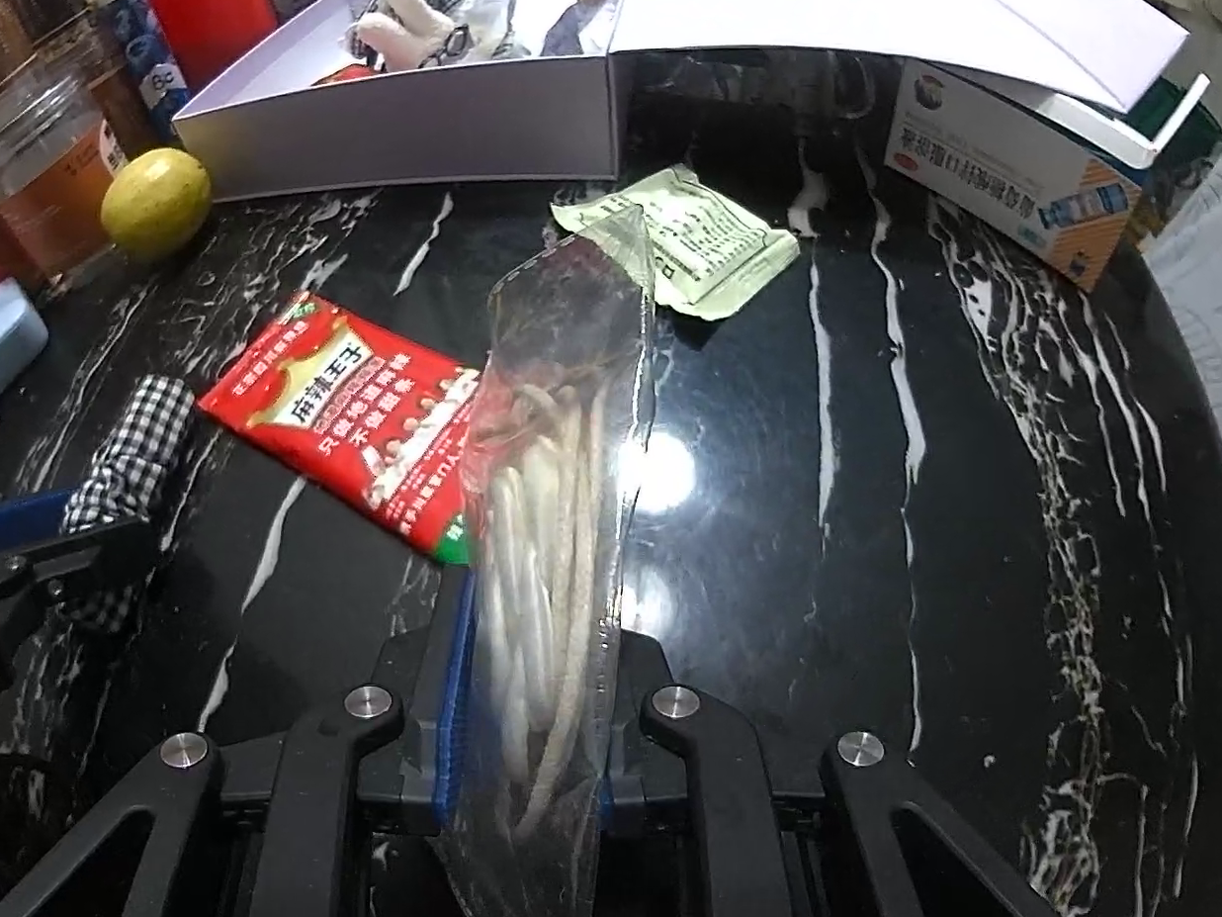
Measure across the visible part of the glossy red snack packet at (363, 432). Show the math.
Actual span ≈ 5.3 cm
Endpoints: (327, 489), (420, 345)
Span in the image = sqrt((420 - 327)^2 + (489 - 345)^2) = 171 px
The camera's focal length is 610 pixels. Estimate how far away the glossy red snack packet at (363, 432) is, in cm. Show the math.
Depth = focal length * actual span / span in the image = 610 * 5.3 / 171 = 18.9 cm
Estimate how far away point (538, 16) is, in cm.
25.1
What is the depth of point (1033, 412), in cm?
15.1
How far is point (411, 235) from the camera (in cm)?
24.2
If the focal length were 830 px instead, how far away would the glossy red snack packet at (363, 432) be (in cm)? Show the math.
Depth = focal length * actual span / span in the image = 830 * 5.3 / 171 = 25.7 cm
